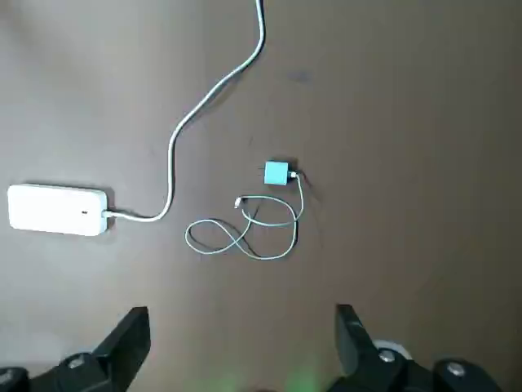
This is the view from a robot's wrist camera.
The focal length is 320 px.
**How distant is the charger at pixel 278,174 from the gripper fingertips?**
roughly 448 mm

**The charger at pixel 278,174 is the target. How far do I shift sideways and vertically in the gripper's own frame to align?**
right by 38 mm, then up by 47 mm

